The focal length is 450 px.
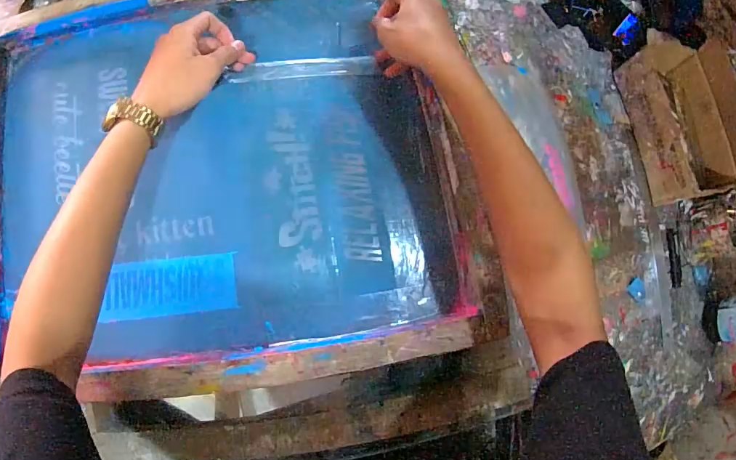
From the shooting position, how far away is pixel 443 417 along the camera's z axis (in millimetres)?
448

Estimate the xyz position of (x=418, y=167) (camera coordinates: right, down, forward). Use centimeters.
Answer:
(5.7, -6.7, 48.3)

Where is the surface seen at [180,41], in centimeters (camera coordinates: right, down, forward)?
(-16.4, -17.4, 35.6)

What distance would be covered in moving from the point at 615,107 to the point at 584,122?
0.07 metres

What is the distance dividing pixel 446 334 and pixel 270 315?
0.17 meters

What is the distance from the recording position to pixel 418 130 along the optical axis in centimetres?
48.9

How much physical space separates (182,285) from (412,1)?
0.36 m

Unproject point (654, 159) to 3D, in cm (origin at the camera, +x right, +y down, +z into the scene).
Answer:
(40.3, -9.0, 51.8)

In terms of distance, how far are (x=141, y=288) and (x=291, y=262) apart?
0.506 feet

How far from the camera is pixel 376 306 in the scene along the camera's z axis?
1.485 feet

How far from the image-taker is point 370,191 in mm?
467

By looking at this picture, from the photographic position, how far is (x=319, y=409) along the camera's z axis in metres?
0.44

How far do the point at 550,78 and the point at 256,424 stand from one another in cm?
54.9

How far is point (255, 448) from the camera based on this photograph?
0.41 m

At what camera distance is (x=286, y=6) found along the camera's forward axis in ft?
1.53

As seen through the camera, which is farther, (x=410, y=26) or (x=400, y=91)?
(x=400, y=91)

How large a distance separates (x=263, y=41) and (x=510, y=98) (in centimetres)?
30.8

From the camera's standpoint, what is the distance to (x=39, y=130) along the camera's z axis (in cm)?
39.8

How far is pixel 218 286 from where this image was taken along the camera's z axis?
420 mm

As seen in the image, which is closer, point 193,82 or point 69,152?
point 193,82
